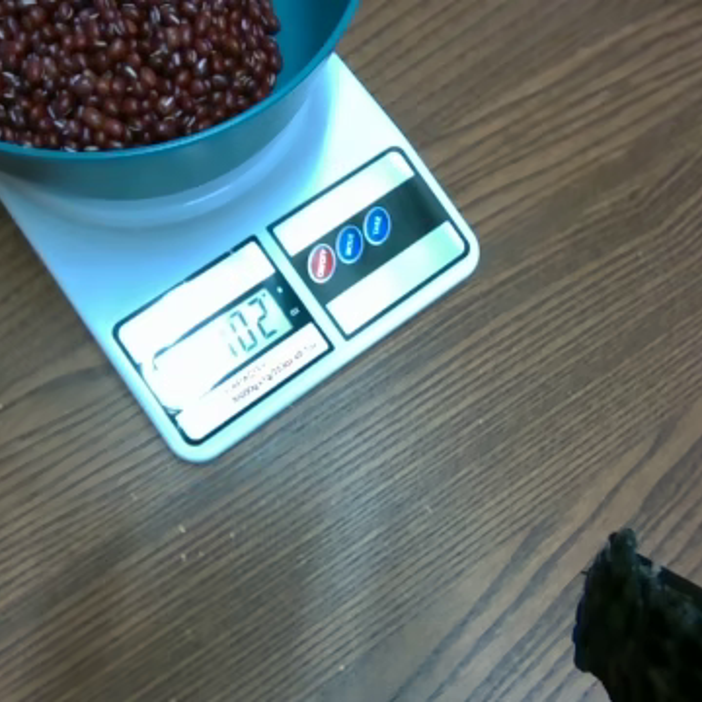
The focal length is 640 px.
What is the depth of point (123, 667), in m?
0.234
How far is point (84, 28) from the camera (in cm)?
23.0
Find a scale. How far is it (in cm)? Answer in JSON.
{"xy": [242, 279], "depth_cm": 25.0}
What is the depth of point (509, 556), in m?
0.254
